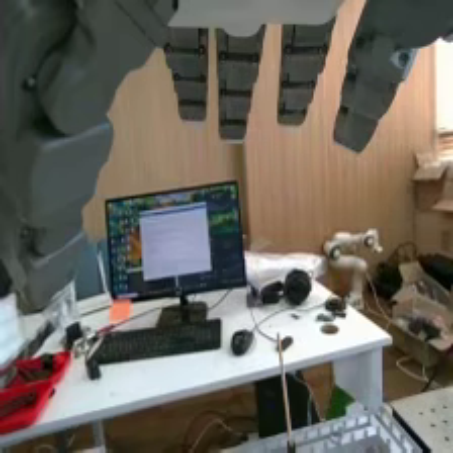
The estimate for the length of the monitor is 526 mm.
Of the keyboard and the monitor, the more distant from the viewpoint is the monitor.
